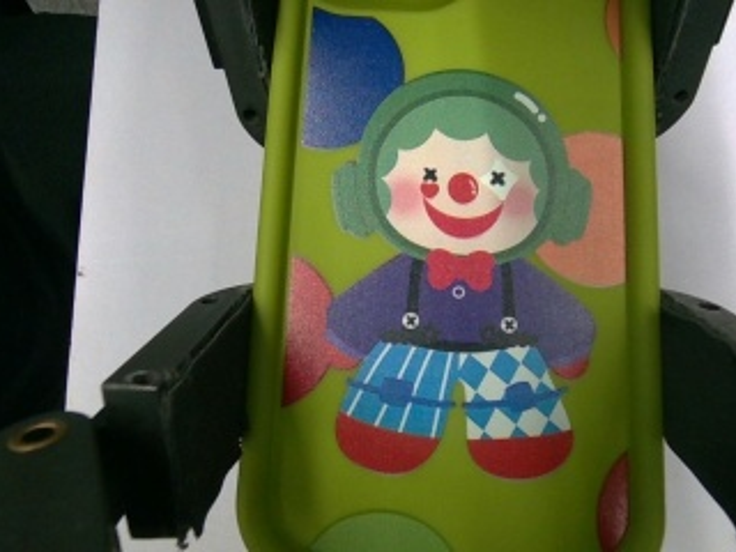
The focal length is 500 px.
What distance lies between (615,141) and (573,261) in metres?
0.022

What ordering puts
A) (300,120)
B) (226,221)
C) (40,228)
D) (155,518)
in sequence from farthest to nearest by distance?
(40,228) → (226,221) → (300,120) → (155,518)

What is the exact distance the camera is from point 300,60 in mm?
87

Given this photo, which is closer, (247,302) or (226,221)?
(247,302)

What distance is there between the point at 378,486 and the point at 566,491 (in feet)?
0.095

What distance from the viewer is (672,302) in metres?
0.077

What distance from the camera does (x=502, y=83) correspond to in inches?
3.32

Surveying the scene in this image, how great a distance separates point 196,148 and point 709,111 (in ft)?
0.706

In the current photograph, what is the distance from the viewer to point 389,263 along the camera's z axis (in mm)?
82

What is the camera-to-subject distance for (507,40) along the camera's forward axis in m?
0.085

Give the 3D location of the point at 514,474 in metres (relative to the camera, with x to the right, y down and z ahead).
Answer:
(0.023, 0.031, 0.075)

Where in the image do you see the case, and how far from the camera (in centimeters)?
(461,286), 8.0 centimeters

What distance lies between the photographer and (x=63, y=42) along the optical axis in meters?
0.277

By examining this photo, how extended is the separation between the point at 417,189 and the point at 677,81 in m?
0.051

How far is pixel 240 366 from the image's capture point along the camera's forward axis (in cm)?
7.8

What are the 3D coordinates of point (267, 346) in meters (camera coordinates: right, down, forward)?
(-0.016, 0.011, 0.080)

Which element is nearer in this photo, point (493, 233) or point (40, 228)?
point (493, 233)

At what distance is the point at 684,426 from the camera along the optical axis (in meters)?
0.072
